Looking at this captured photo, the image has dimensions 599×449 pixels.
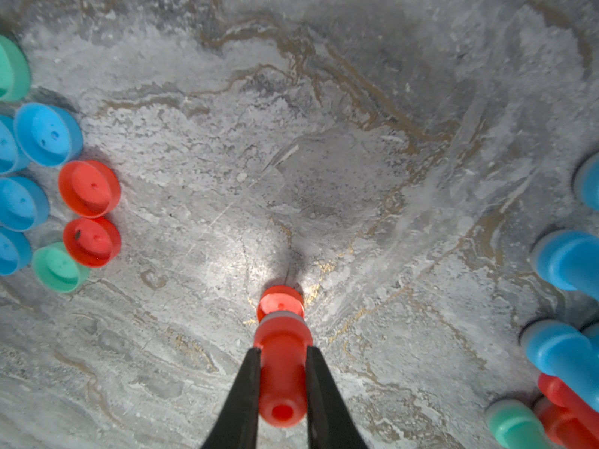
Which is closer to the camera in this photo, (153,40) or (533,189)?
(153,40)

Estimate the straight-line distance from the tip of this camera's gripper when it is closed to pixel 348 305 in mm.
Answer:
60

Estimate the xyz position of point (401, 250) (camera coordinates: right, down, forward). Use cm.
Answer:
(5.3, 1.2, 13.5)

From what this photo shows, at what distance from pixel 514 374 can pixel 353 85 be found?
184mm

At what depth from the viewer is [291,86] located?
11.1 centimetres

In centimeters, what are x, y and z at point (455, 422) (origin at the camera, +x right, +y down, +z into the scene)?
(10.2, 12.1, 17.4)

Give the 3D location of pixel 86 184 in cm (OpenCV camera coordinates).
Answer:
(-10.8, -1.9, 12.2)

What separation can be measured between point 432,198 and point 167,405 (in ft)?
0.677

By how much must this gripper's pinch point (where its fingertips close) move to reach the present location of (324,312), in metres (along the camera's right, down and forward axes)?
(0.018, -0.002, 0.051)

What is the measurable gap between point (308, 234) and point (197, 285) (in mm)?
69

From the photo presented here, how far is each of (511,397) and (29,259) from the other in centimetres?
29.9

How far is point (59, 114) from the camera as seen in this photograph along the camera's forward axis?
106mm

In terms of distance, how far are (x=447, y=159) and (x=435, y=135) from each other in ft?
0.040

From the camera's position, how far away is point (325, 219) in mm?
130

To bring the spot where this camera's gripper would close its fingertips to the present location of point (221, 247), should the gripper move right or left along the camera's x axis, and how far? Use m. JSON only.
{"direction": "left", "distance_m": 0.038}

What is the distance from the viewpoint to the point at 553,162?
121mm

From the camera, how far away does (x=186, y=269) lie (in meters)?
0.139

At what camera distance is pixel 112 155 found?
0.119m

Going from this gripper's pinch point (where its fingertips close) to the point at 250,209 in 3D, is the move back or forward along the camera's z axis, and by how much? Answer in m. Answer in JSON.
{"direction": "forward", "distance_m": 0.032}

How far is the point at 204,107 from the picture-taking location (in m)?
0.113

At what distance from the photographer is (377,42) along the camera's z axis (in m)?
0.106

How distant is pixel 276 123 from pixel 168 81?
0.051 m

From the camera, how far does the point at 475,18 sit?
104 millimetres

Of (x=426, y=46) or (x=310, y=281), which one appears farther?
(x=310, y=281)

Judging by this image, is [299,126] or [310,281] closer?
[299,126]
